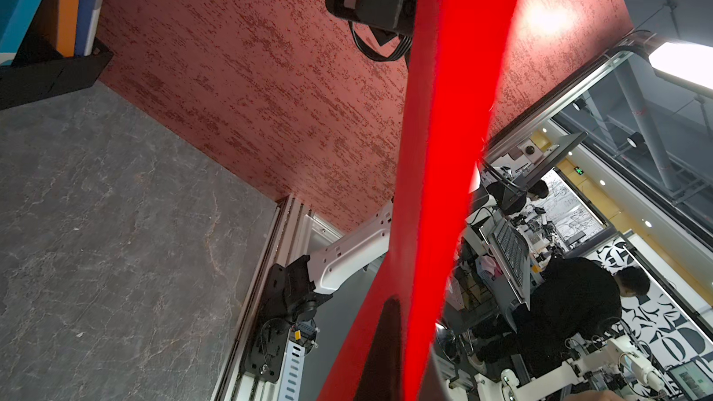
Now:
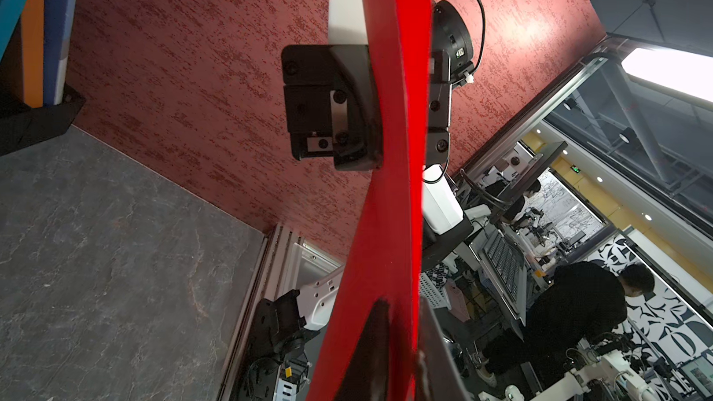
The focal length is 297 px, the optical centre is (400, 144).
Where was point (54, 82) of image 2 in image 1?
[86, 32]
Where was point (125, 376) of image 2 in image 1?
[148, 321]
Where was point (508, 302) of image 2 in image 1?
[514, 286]
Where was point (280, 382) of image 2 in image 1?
[290, 343]
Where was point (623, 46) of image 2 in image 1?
[651, 40]
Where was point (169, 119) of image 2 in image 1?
[191, 82]
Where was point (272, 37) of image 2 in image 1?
[298, 5]
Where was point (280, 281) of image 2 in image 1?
[291, 249]
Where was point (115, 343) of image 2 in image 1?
[139, 290]
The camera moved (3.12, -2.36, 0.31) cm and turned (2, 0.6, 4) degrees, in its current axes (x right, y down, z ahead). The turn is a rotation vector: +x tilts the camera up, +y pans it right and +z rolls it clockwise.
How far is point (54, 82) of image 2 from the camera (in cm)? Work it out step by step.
Match in image 1: (86, 32)
Lens distortion: small
With the camera's turn undone = (86, 32) rotated by (-2, -0.6, -4) degrees = (76, 65)
Shift in x = 76 − 54 = 22 px
Pixels from centre = 76 − 400 = -324 px
Depth = (focal length × move right − pixels from centre × move ahead) / shift = (297 × 3.12 − (-324) × 0.31) / 22 = (926.64 − (-100.44)) / 22 = 1027.08 / 22 = 46.7 cm
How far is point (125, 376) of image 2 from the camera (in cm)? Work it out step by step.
Match in image 1: (148, 321)
Lens distortion: small, but non-square pixels can throw off triangulation
Depth ≈ 41.1 cm
